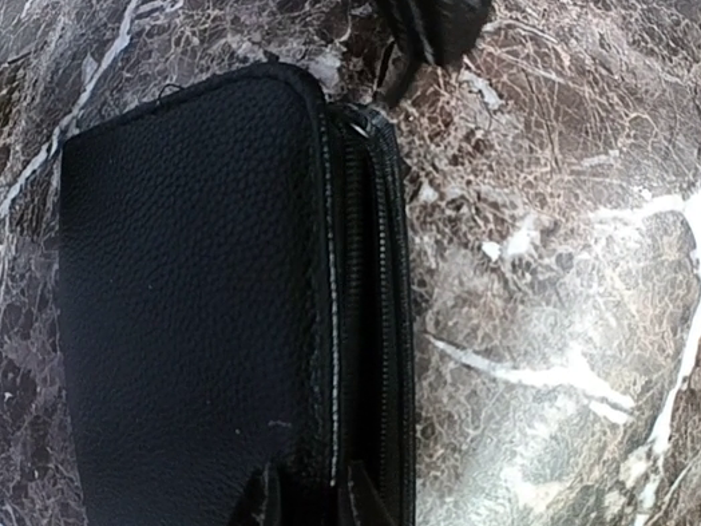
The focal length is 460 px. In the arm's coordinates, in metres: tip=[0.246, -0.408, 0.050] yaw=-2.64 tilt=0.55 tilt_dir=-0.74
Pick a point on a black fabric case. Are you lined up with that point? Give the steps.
Black fabric case: at (237, 311)
Where the gripper would land: (334, 434)
Error right in the image ≈ -0.012 m
Error up in the image ≈ 0.040 m
Image right, in the arm's axes = (cos(yaw), sin(yaw)) = (cos(-2.64), sin(-2.64)) = (-0.877, -0.481)
Image up, in the arm's axes = (-sin(yaw), cos(yaw)) = (0.481, -0.877)
Move = error right × image right + error up × image up = -0.012 × (-0.877, -0.481) + 0.040 × (0.481, -0.877) = (0.030, -0.029) m
Goal = tip + move = (0.246, -0.408) + (0.030, -0.029) = (0.276, -0.437) m
Length of the move = √(0.030² + (-0.029)²) = 0.042 m
Lined up (within 0.02 m)? 0.042 ≥ 0.02, so no
